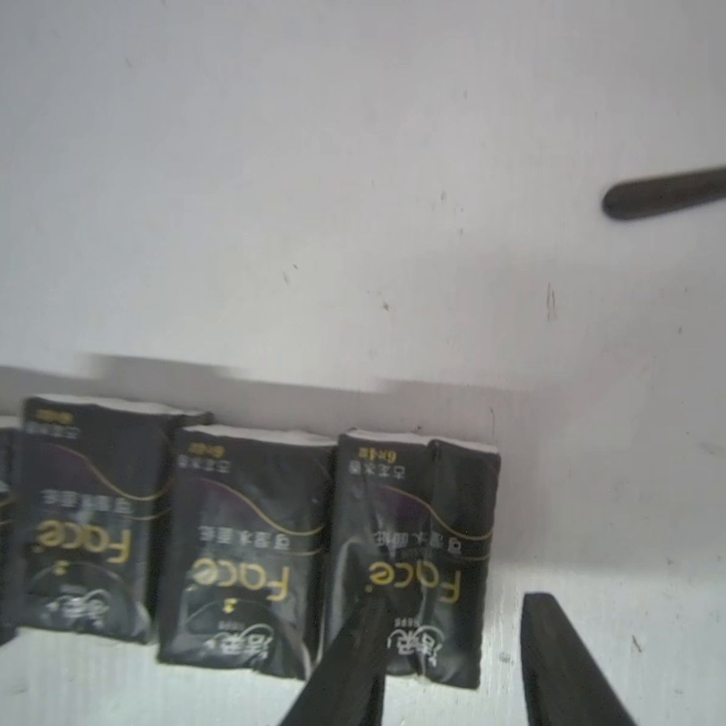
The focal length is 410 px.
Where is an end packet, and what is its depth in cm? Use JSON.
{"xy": [420, 553], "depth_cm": 10.6}
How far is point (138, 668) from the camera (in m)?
0.136
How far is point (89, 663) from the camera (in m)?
0.137
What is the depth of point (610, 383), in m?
0.126
